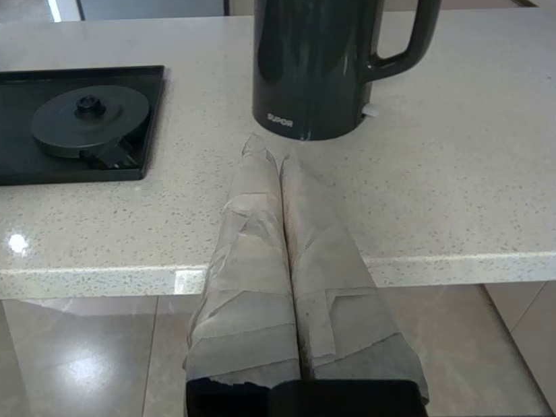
The 3D distance between the point at (87, 347) and the point at (82, 363) comes to 5 cm.
In camera coordinates, the point at (176, 322) has a depth of 129 cm.
In the real scene, the point at (214, 161) and the point at (45, 286) are separated by 19 cm, point to point.
Between the point at (82, 363) and the point at (125, 219), the nearer to the camera turns out to be the point at (125, 219).
The point at (122, 384) and the point at (176, 322) sit about 22 cm from each other.
The camera sees the point at (214, 161) at a depth of 44 cm.
The point at (45, 286) appears at a camera distance of 34 cm.
The point at (87, 347) sits 123 cm from the camera.
